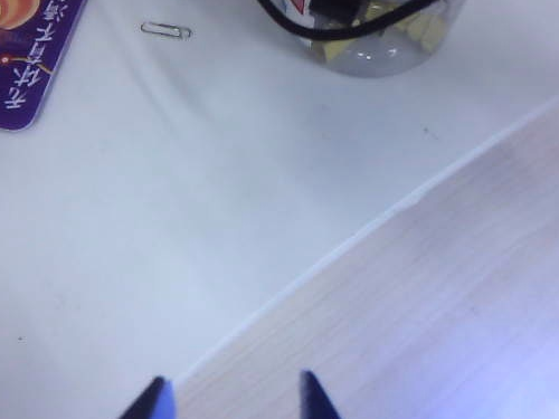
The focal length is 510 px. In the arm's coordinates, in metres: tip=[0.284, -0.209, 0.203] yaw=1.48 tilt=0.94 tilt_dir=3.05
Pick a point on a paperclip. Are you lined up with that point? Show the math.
Paperclip: at (157, 28)
Where the gripper would land, going straight down: (263, 411)
Gap right in the image ≈ -0.067 m
Gap up in the image ≈ 0.191 m
Image right, in the arm's axes = (cos(yaw), sin(yaw)) = (cos(1.48), sin(1.48)) = (0.091, 0.996)
Image up, in the arm's axes = (-sin(yaw), cos(yaw)) = (-0.996, 0.091)
Move = gap right × image right + gap up × image up = -0.067 × (0.091, 0.996) + 0.191 × (-0.996, 0.091) = (-0.196, -0.049) m
New position = tip + move = (0.284, -0.209) + (-0.196, -0.049) = (0.088, -0.258) m
Distance to move = √((-0.196)² + (-0.049)²) = 0.202 m
Lined up (within 0.02 m)? 0.202 ≥ 0.02, so no
